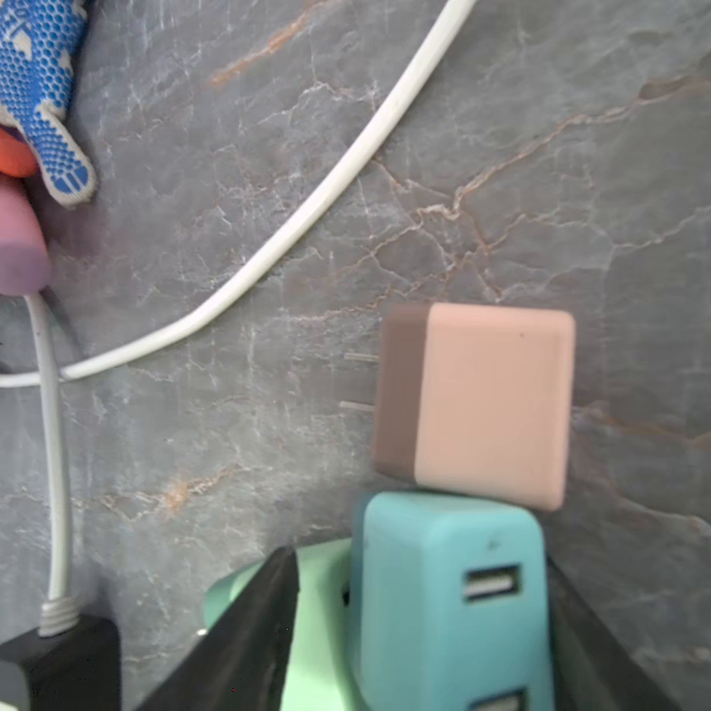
To move the blue glove at (35, 28) farther from the middle of the picture, which way would it have to go, left or right? Format: JSON
=> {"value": "left"}
If the wrist camera were remounted upside down, on which side of the gripper would the blue glove at (35, 28) show up in its photos, left or right? Format: JSON
=> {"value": "right"}
